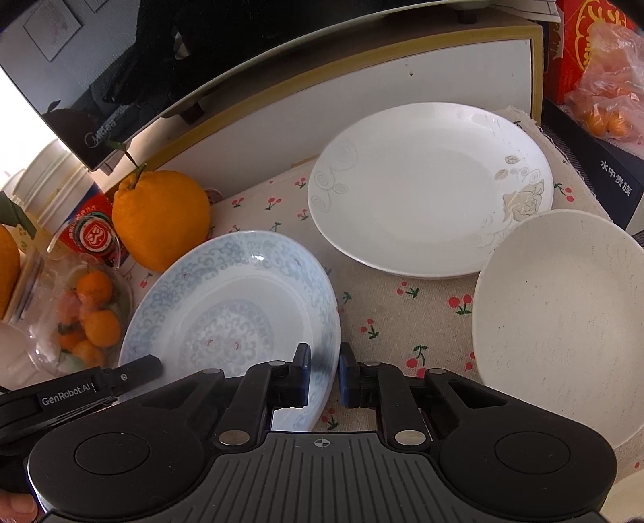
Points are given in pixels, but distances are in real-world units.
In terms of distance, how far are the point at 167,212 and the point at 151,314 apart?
0.285 feet

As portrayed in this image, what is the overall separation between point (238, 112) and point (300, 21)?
0.12 m

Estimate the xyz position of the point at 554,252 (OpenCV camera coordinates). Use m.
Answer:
(0.133, -0.015, 0.136)

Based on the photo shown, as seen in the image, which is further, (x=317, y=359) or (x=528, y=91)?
(x=528, y=91)

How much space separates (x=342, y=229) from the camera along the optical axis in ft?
0.68

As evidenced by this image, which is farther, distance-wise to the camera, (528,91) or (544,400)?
(528,91)

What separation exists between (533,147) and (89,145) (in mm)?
362

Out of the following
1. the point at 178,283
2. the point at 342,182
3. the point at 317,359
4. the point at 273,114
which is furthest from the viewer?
the point at 273,114

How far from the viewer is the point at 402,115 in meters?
0.23

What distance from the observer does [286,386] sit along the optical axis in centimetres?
9.4

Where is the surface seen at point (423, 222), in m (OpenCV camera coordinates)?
(0.070, -0.038, 0.200)

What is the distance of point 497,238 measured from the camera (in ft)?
0.56

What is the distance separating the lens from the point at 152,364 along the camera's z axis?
0.562 ft

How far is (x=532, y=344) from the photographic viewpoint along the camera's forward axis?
13.4 cm

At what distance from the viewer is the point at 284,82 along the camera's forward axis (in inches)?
8.95

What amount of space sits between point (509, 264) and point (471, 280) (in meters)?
0.04

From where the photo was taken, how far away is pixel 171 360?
0.19 meters

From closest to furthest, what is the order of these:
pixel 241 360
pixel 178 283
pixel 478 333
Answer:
1. pixel 478 333
2. pixel 241 360
3. pixel 178 283

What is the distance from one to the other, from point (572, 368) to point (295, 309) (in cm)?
16.6

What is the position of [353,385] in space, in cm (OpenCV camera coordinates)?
(1.0, 3.5, 9.3)

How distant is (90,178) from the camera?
0.24 meters

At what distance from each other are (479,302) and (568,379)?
0.08m

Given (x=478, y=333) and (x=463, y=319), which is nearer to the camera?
(x=478, y=333)
